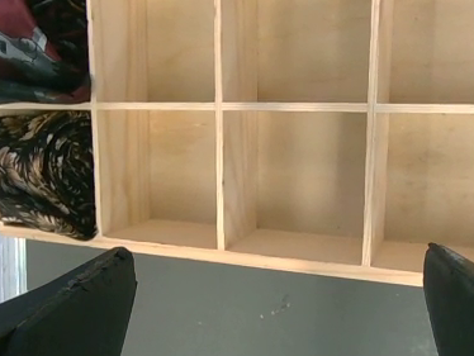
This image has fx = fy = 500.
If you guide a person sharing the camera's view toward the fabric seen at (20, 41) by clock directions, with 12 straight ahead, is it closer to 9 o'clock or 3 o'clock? 9 o'clock
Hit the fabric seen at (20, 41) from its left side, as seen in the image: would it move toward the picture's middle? yes
